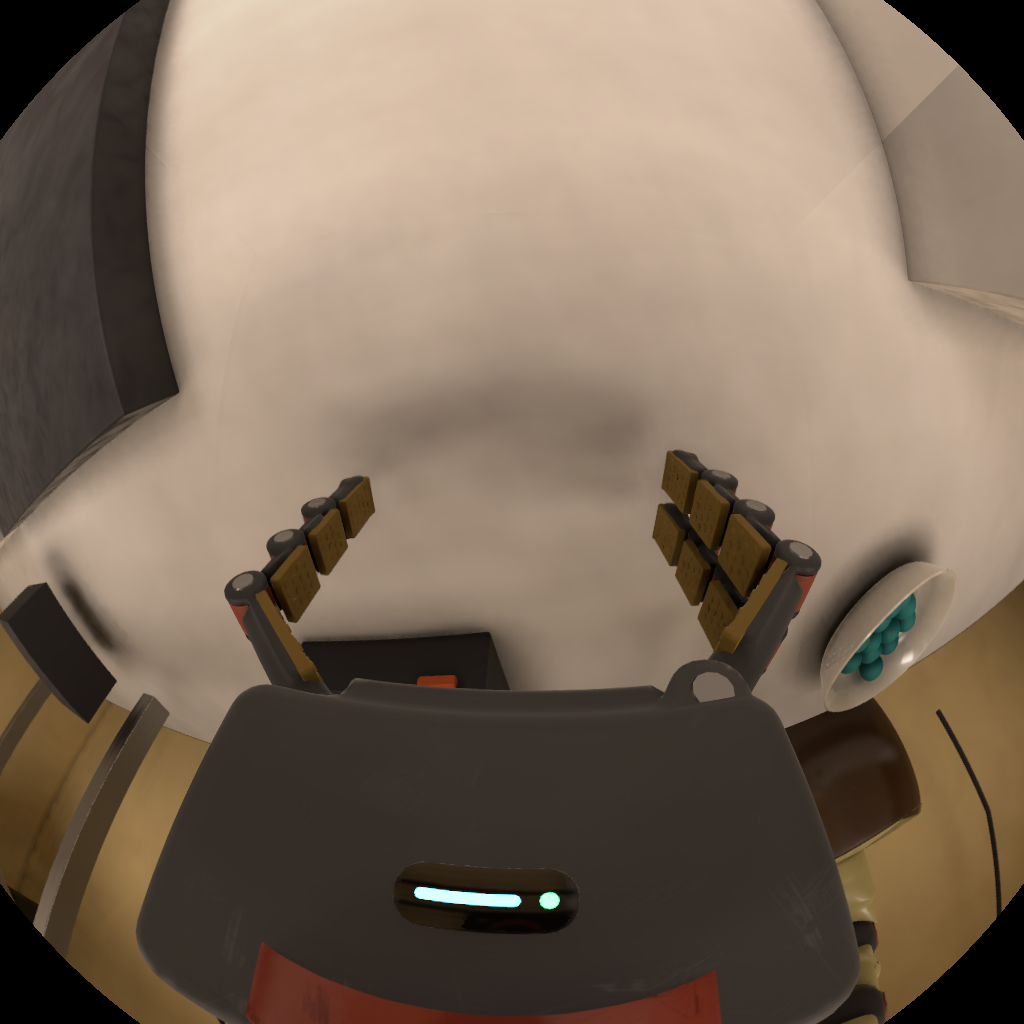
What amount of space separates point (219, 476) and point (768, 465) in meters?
0.34

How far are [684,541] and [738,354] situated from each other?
10.5 cm

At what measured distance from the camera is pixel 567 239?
139mm

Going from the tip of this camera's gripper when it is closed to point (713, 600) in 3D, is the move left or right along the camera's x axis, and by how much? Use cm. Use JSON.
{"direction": "right", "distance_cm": 6.6}

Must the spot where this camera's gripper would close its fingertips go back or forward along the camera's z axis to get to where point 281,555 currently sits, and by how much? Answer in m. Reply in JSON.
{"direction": "back", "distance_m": 0.061}

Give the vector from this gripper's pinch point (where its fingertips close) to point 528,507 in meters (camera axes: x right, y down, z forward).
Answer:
(0.007, 0.006, 0.036)

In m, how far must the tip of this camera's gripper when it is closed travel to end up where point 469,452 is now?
0.04

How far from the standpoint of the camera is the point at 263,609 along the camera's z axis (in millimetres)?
86

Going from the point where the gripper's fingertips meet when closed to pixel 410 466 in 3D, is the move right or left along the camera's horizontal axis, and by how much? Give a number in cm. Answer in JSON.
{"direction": "left", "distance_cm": 5.5}

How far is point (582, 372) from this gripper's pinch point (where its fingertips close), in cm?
6.6

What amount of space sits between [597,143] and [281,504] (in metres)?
0.26

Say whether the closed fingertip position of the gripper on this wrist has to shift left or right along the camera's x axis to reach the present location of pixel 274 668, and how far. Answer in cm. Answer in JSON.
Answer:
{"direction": "left", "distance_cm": 5.8}

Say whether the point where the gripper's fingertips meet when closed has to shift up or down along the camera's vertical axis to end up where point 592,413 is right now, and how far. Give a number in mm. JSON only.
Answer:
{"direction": "up", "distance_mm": 40}

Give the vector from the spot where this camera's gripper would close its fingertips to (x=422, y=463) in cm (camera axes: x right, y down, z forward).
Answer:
(-4.8, -1.7, 2.5)

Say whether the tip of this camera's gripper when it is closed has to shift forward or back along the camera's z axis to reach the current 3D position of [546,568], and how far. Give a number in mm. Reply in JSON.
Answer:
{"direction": "forward", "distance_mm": 55}

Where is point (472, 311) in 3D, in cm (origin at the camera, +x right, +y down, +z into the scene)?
(-1.8, -9.2, 15.7)

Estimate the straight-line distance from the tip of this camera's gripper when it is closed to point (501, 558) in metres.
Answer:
0.06

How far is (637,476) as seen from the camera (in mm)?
194

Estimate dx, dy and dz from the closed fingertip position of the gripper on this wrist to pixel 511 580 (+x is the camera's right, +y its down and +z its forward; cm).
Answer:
(-0.2, 5.0, 6.0)

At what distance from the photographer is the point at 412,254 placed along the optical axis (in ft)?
0.47
